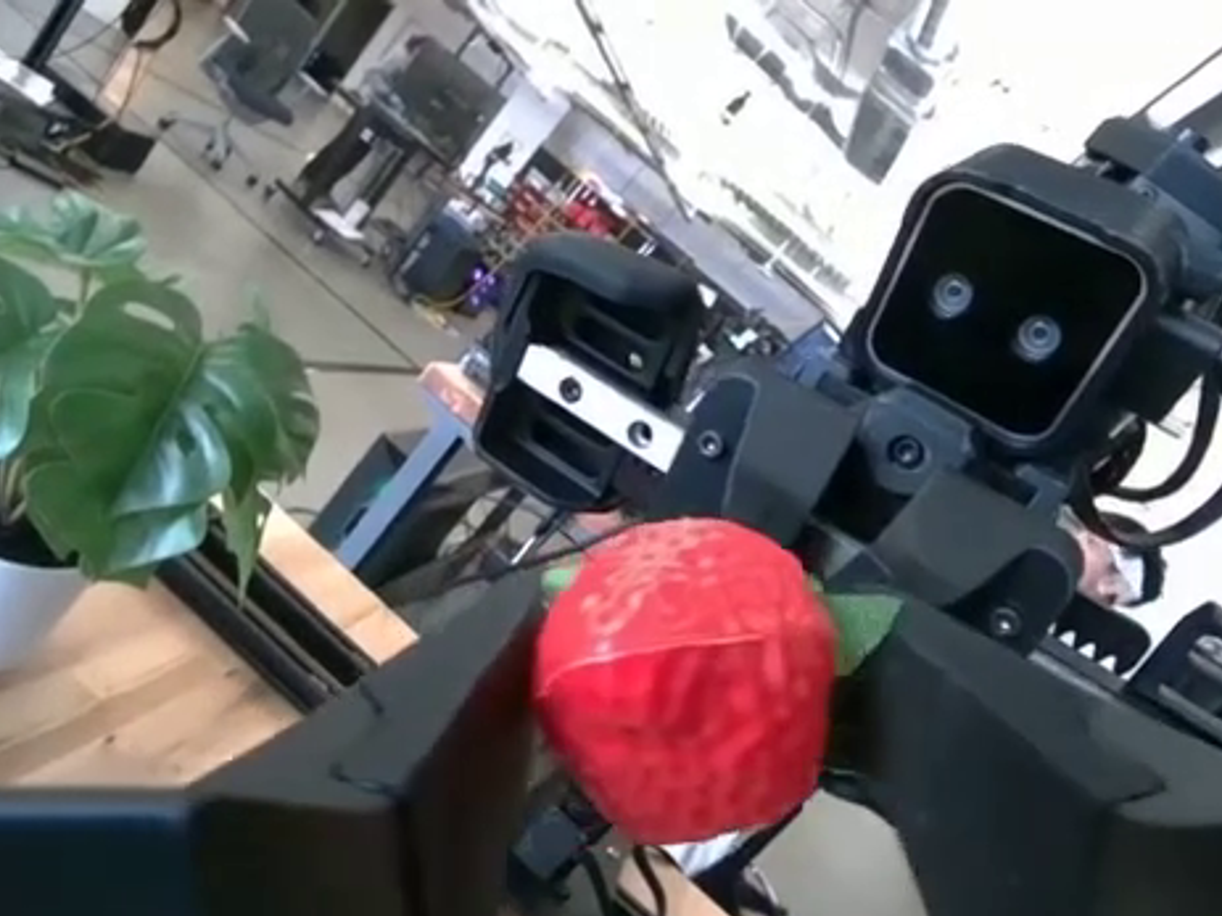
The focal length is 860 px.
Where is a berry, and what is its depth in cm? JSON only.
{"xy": [687, 671], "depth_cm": 9.0}
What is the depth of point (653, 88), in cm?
486.9
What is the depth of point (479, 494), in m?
2.382
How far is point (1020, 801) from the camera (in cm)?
6.8
